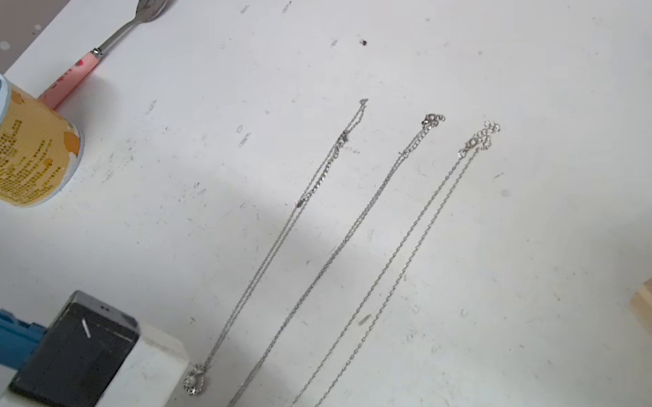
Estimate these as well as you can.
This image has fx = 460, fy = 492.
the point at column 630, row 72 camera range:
258 millimeters.
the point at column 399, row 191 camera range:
288 millimeters.
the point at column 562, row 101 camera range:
268 millimeters.
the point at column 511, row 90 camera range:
285 millimeters.
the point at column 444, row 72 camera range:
310 millimeters.
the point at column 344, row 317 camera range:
270 millimeters.
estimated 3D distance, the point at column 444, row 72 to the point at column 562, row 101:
81 millimeters.
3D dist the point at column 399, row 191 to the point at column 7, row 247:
303 millimeters.
